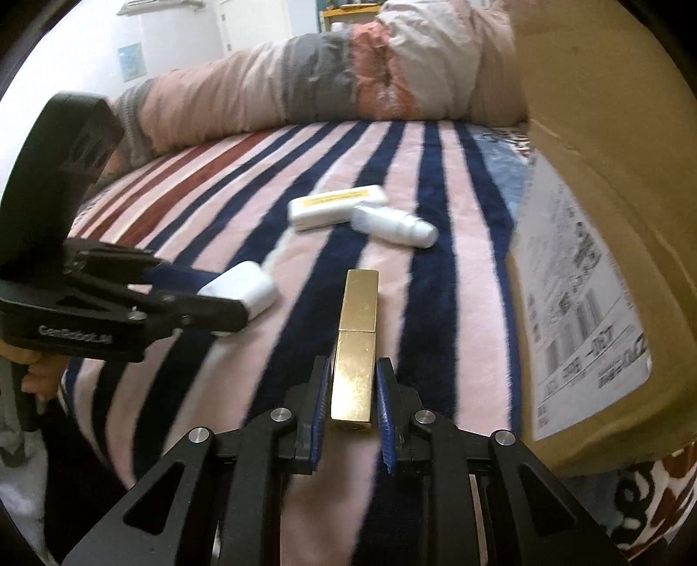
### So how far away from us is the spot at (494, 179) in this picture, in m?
The depth is 0.263 m.

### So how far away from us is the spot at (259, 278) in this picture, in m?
The depth is 0.159 m.

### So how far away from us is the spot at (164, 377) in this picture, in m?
The depth is 0.133 m.

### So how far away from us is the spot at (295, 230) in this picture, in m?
The depth is 0.219 m.

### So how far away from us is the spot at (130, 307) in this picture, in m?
The depth is 0.088 m.

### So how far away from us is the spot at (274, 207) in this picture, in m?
The depth is 0.248 m.

